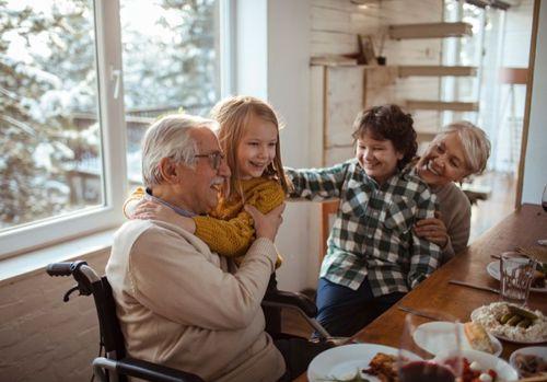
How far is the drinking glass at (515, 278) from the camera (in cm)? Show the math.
Edge pixels: (517, 253), (517, 303)
Actual size across the view ≈ 13.1 cm
Size in pixels = 303 − 253 = 50 px
Focal length ≈ 580 px
Distance from the camera = focal length × actual size ÷ size in pixels = 580 × 13.1 ÷ 50 = 152.0 cm
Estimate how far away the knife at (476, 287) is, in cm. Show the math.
Edge pixels: (448, 280), (499, 292)
Actual size across the view ≈ 15.1 cm
Size in pixels = √((499 − 448)² + (292 − 280)²) = 52 px
Distance from the camera = focal length × actual size ÷ size in pixels = 580 × 15.1 ÷ 52 = 168.4 cm
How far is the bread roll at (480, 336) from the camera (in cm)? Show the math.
Edge pixels: (468, 321), (488, 353)
Actual size across the view ≈ 8.1 cm
Size in pixels = √((488 − 468)² + (353 − 321)²) = 38 px
Distance from the camera = focal length × actual size ÷ size in pixels = 580 × 8.1 ÷ 38 = 123.6 cm
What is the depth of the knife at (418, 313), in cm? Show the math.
Edge pixels: (398, 307), (443, 319)
Actual size across the view ≈ 8.3 cm
Size in pixels = √((443 − 398)² + (319 − 307)²) = 47 px
Distance from the camera = focal length × actual size ÷ size in pixels = 580 × 8.3 ÷ 47 = 102.4 cm
